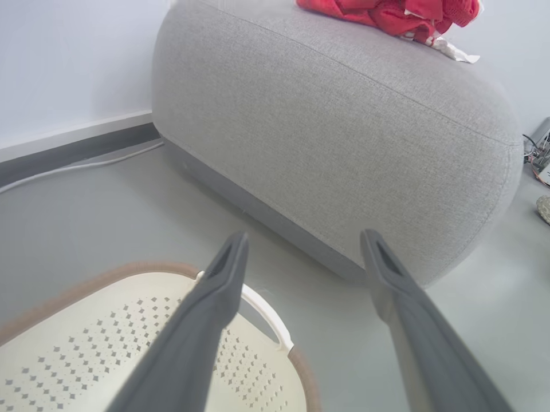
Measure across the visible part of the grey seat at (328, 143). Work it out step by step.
Physical span ≈ 52.2 cm
Opposite edges: (152, 83), (509, 205)
Span in the image = sqrt((509 - 152)^2 + (205 - 83)^2) = 377 px
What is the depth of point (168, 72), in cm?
40.2
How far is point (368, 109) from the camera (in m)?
0.308
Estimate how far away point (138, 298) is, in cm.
27.6
